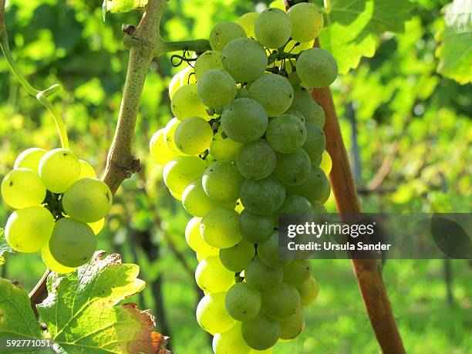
Q: does the camera sit more than 50 cm from the individual green grape at pixel column 87, row 200
A: No
Q: What's the camera's distance to the spot at column 252, row 74 (cm)? Leave out the unit.
A: 28.7
Q: Please tell me the depth of the spot at column 278, row 175 as seen from the camera. [cm] Leave out the unit.
A: 29.4
Q: What's the depth to the spot at column 212, row 58 (cm)? Leave out the unit.
A: 30.1
